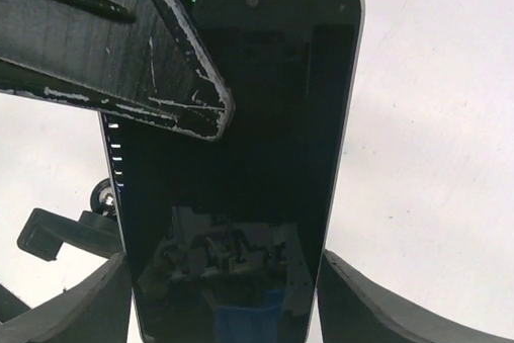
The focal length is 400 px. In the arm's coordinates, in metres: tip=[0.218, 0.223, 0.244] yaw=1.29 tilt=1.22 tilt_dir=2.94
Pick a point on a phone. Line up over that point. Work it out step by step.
Phone: at (223, 219)
Spot straight below the gripper: (226, 260)
Gap right in the image ~ 0.005 m
Gap up in the image ~ 0.009 m
Image right, in the arm's axes = (cos(yaw), sin(yaw)) = (cos(1.29), sin(1.29)) = (0.277, 0.961)
Image up, in the arm's axes = (-sin(yaw), cos(yaw)) = (-0.961, 0.277)
Move = gap right * image right + gap up * image up = 0.005 * (0.277, 0.961) + 0.009 * (-0.961, 0.277) = (-0.007, 0.007) m
Target = tip + move = (0.218, 0.223) + (-0.007, 0.007) = (0.211, 0.230) m
Distance to move = sqrt((-0.007)**2 + 0.007**2) = 0.010 m
Lined up already (within 0.02 m)? 0.010 < 0.02, so yes
